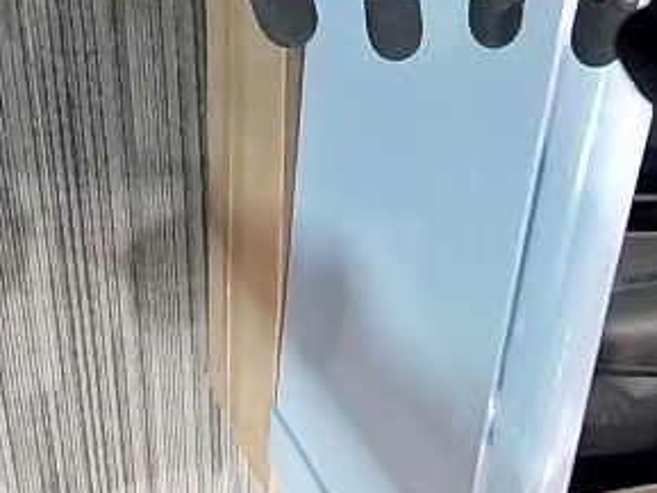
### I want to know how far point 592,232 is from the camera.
Maybe 18.7 cm.

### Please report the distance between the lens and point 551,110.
I'd estimate 19.3 cm.

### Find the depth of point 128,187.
Somewhere near 63.6 cm.

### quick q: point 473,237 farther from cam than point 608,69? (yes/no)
yes

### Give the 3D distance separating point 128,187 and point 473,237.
They're about 44.6 cm apart.

